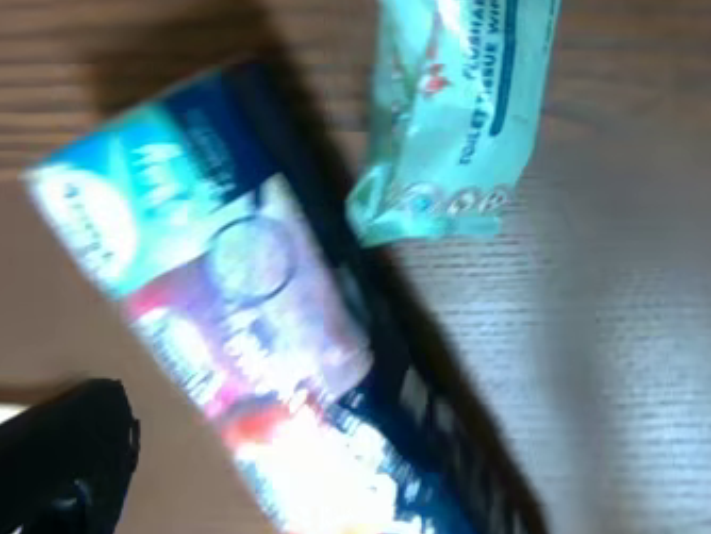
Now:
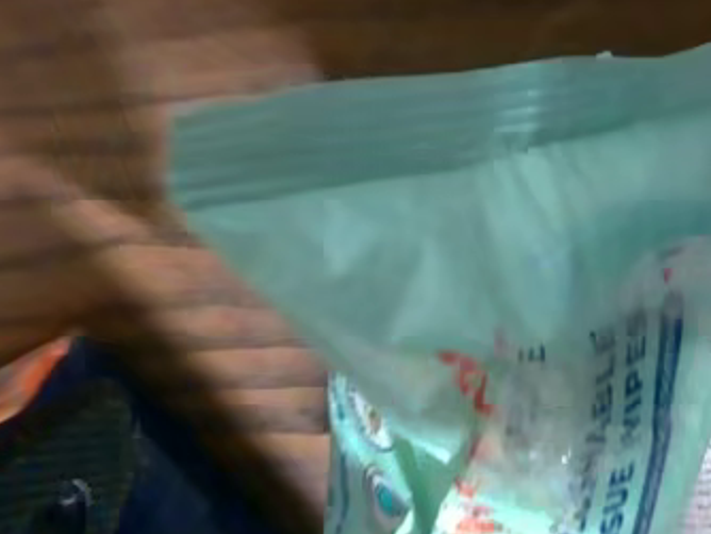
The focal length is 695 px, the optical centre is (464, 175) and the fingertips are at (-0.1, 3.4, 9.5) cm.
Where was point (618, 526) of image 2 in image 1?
[491, 75]
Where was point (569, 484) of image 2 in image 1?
[467, 36]
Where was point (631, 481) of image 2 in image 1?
[495, 53]
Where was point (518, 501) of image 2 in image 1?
[450, 56]
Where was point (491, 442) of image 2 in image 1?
[440, 14]
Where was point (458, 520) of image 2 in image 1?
[428, 80]
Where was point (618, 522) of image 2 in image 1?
[491, 72]
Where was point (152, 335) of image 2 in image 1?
[286, 64]
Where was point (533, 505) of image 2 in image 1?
[455, 56]
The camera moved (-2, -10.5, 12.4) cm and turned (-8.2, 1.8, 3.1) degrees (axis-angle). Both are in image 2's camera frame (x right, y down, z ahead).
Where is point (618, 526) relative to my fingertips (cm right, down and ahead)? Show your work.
Match in image 1: (491, 75)
Lens distortion: small
Without the rotation = (491, 75) rotated by (8.2, -1.8, -3.1) degrees = (461, -30)
Parallax in y = -30 - 526 = -556 px
Pixels from centre = -30 - 175 = -205 px
Depth = (focal length × move down - pixels from centre × move ahead) / parallax = (695 × (-10.5) - (-205) × 12.4) / (-556) = (-7297.5 - (-2542)) / (-556) = -4755.5 / (-556) = 8.6 cm
Right of the camera = (x - centre x) × depth / focal length = (618 - 464) × 8.6 / 695 = 1.9 cm
Down from the camera = (y - centre y) × depth / focal length = (526 - 175) × 8.6 / 695 = 4.3 cm
Offset = (right, down, depth) - fingertips = (1.9, 4.3, 8.6) - (-0.1, 3.4, 9.5) = (2.0, 0.9, -0.9) cm
Between the fingers? maybe
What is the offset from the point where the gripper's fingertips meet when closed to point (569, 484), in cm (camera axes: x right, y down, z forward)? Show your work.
Match in image 1: (467, 36)
Lens distortion: small
Without the rotation = (467, 36) rotated by (8.2, -1.8, -3.1) degrees = (434, -71)
Parallax in y = -71 - 484 = -555 px
Pixels from centre = -71 - 175 = -246 px
Depth = (focal length × move down - pixels from centre × move ahead) / parallax = (695 × (-10.5) - (-246) × 12.4) / (-555) = (-7297.5 - (-3050.4)) / (-555) = -4247.1 / (-555) = 7.7 cm
Right of the camera = (x - centre x) × depth / focal length = (569 - 464) × 7.7 / 695 = 1.2 cm
Down from the camera = (y - centre y) × depth / focal length = (484 - 175) × 7.7 / 695 = 3.4 cm
Offset = (right, down, depth) - fingertips = (1.2, 3.4, 7.7) - (-0.1, 3.4, 9.5) = (1.3, 0.0, -1.8) cm
Between the fingers? yes
